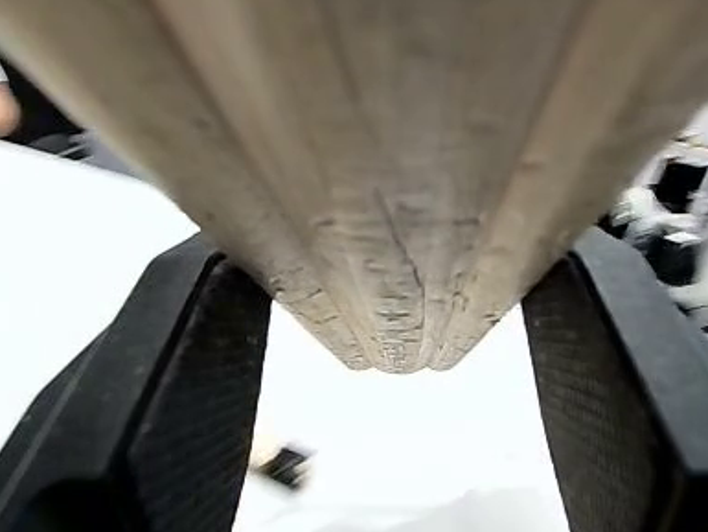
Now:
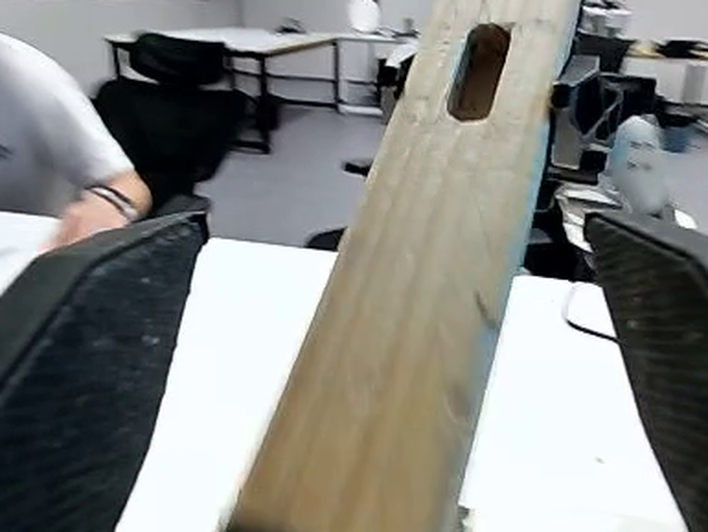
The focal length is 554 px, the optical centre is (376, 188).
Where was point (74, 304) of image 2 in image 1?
on the gripper
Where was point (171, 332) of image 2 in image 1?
on the gripper
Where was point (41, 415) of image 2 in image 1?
on the gripper
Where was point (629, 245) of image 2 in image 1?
on the gripper
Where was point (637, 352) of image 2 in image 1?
on the gripper
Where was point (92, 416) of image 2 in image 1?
on the gripper
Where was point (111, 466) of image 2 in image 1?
on the gripper
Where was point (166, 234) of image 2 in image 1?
on the gripper
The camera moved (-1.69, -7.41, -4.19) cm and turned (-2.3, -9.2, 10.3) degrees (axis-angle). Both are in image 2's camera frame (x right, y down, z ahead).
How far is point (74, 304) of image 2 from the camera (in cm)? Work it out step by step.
Match in image 1: it moves with the camera, so can't triangulate
Depth ≈ 6.3 cm
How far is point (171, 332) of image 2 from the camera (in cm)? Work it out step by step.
Match in image 1: it moves with the camera, so can't triangulate
Depth ≈ 8.6 cm
